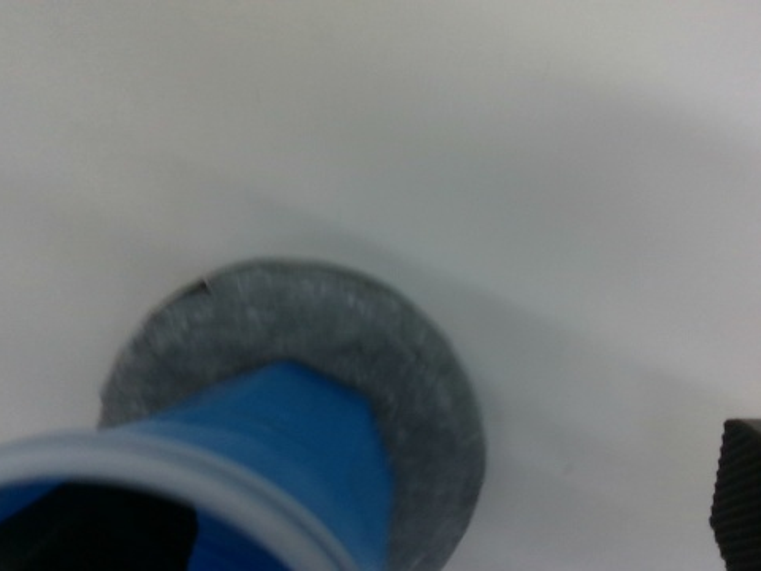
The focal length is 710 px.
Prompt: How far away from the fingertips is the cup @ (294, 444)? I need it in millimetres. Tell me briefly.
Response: Right now, the cup @ (294, 444) is 34mm from the gripper tips.

